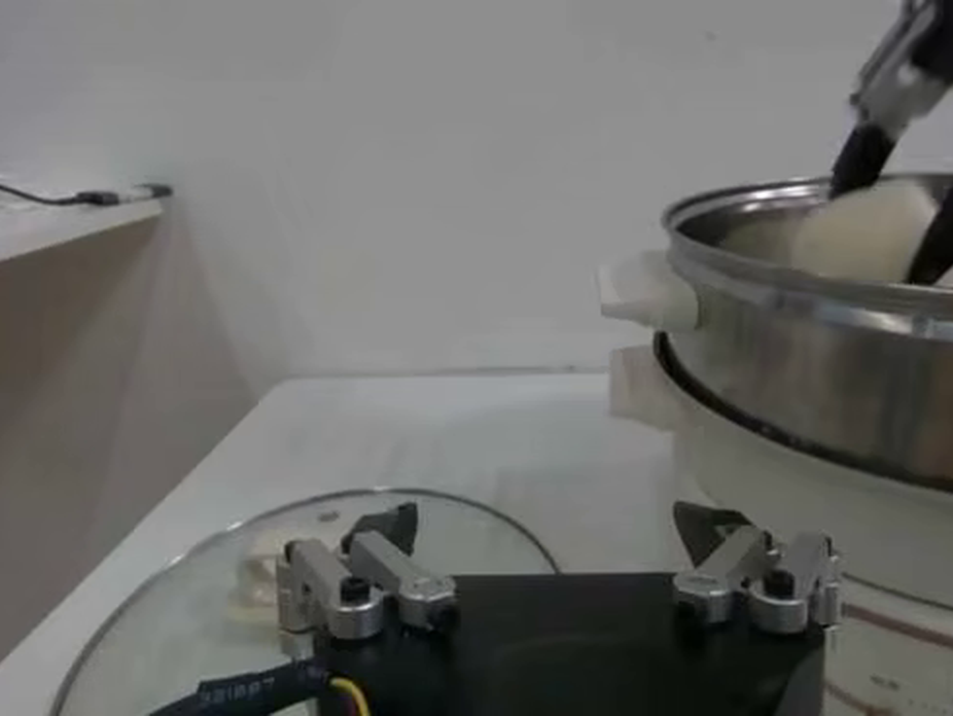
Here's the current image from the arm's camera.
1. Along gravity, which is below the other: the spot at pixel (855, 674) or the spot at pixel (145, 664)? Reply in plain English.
The spot at pixel (145, 664) is lower.
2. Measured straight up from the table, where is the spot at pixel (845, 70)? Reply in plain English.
Its height is 29 cm.
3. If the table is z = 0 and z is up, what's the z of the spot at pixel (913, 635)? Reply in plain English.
It's 7 cm up.
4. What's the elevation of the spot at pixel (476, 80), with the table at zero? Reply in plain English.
Its height is 30 cm.
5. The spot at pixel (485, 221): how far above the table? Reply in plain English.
Its height is 17 cm.
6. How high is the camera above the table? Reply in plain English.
It's 29 cm up.
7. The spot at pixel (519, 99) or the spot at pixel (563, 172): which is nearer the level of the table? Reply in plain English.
The spot at pixel (563, 172) is lower.
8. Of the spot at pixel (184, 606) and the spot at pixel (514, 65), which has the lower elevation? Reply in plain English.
It's the spot at pixel (184, 606).
